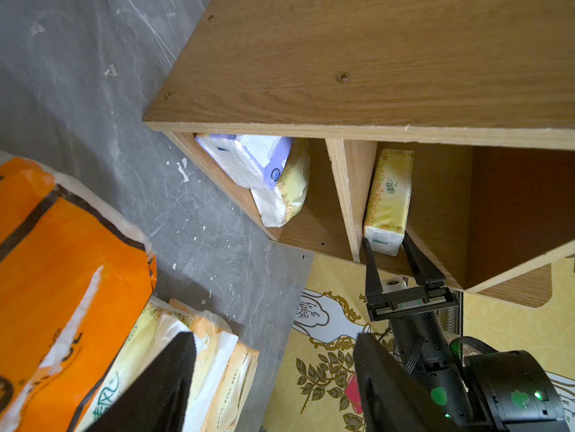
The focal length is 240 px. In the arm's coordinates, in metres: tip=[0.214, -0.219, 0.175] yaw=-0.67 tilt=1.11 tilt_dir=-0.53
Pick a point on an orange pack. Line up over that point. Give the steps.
Orange pack: pixel (40, 267)
Going straight down, the gripper lands at: (121, 278)
Error right in the picture ~ -0.031 m
Error up in the picture ~ 0.025 m
Picture right, in the arm's axes = (cos(yaw), sin(yaw)) = (cos(-0.67), sin(-0.67)) = (0.784, -0.621)
Picture up, in the arm's axes = (-sin(yaw), cos(yaw)) = (0.621, 0.784)
Move = error right * picture right + error up * picture up = -0.031 * (0.784, -0.621) + 0.025 * (0.621, 0.784) = (-0.009, 0.039) m
Goal = tip + move = (0.214, -0.219) + (-0.009, 0.039) = (0.205, -0.180) m
Length of the move = sqrt((-0.009)**2 + 0.039**2) = 0.040 m
Lined up before moving (within 0.02 m)? 0.040 >= 0.02, so no
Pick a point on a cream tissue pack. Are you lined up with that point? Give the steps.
Cream tissue pack: pixel (392, 182)
Going straight down, the gripper lands at: (121, 278)
Error right in the picture ~ 0.309 m
Error up in the picture ~ -0.003 m
Picture right, in the arm's axes = (cos(yaw), sin(yaw)) = (cos(-0.67), sin(-0.67)) = (0.784, -0.621)
Picture up, in the arm's axes = (-sin(yaw), cos(yaw)) = (0.621, 0.784)
Move = error right * picture right + error up * picture up = 0.309 * (0.784, -0.621) + (-0.003) * (0.621, 0.784) = (0.240, -0.194) m
Goal = tip + move = (0.214, -0.219) + (0.240, -0.194) = (0.454, -0.413) m
Length of the move = sqrt(0.240**2 + (-0.194)**2) = 0.309 m
Lined up (within 0.02 m)? 0.309 >= 0.02, so no
